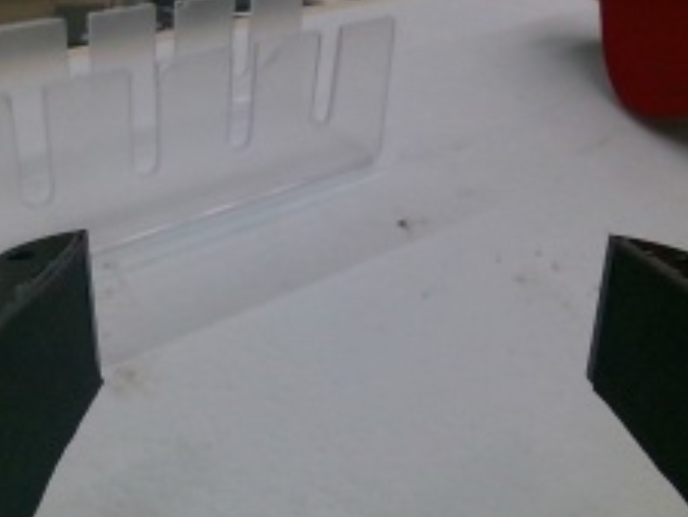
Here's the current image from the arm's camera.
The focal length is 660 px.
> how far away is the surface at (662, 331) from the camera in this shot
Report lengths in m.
~0.091 m
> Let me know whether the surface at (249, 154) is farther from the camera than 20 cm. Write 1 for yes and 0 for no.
1
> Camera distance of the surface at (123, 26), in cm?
~25.9 cm
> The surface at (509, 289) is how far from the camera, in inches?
~9.5 in
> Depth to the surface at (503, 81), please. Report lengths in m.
~0.411 m
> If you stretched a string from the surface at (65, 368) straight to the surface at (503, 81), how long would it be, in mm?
~371 mm
